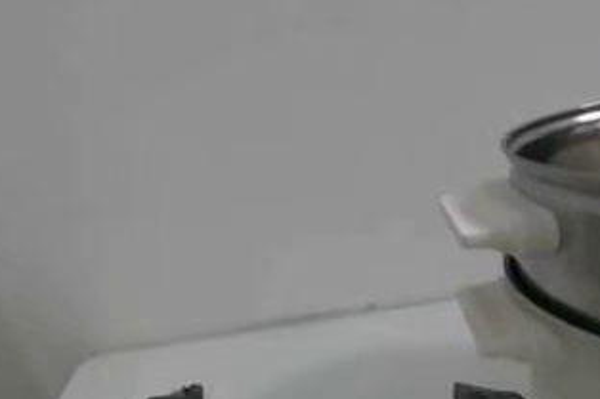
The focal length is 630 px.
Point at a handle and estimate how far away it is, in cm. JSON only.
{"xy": [497, 222], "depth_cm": 30.2}
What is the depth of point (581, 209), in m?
0.271
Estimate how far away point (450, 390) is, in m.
0.530
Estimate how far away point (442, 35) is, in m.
0.622
